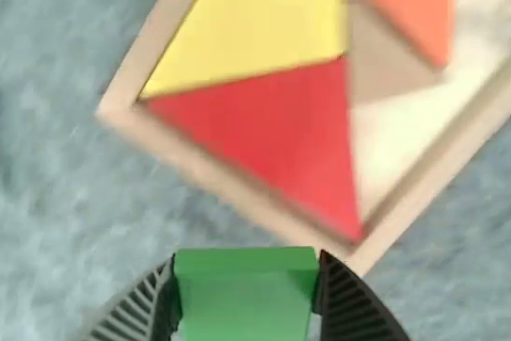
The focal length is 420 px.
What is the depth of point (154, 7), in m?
0.14
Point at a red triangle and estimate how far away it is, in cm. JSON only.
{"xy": [286, 131], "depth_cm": 15.3}
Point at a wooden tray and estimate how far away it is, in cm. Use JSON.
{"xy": [212, 178], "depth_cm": 15.9}
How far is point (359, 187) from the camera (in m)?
0.17
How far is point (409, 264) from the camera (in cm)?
18.4
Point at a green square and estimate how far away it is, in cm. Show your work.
Position in the image: (244, 305)
Edge pixels: (180, 302), (311, 299)
Apparent span = sqrt((311 - 180)^2 + (302 - 299)^2) = 131 px
Physical span: about 3.8 cm
Distance = focal length * physical span / apparent span = 420 * 3.8 / 131 = 12.2 cm
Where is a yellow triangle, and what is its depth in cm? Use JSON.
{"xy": [248, 38], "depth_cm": 14.1}
